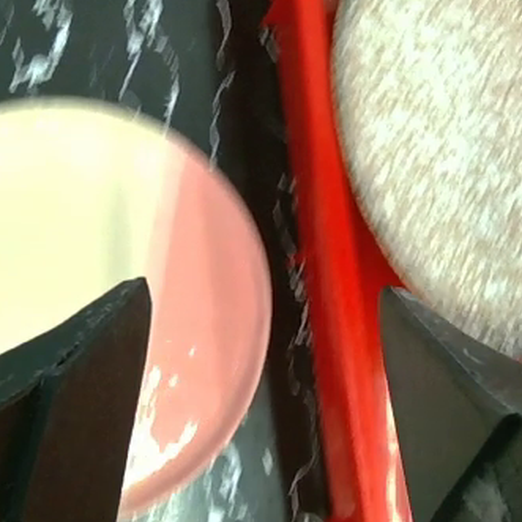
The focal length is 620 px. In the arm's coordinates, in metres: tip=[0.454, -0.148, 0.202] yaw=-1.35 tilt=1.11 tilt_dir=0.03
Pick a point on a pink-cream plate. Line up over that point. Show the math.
Pink-cream plate: at (38, 295)
Going straight down, the gripper lands at: (138, 328)
Gap right in the picture ~ -0.050 m
Gap up in the picture ~ 0.014 m
Picture right, in the arm's axes = (cos(yaw), sin(yaw)) = (cos(-1.35), sin(-1.35)) = (0.219, -0.976)
Picture up, in the arm's axes = (-sin(yaw), cos(yaw)) = (0.976, 0.219)
Move = gap right * picture right + gap up * picture up = -0.050 * (0.219, -0.976) + 0.014 * (0.976, 0.219) = (0.003, 0.052) m
New position = tip + move = (0.454, -0.148) + (0.003, 0.052) = (0.457, -0.096) m
Distance to move = sqrt(0.003**2 + 0.052**2) = 0.052 m
Already lined up (within 0.02 m)? 0.052 >= 0.02, so no
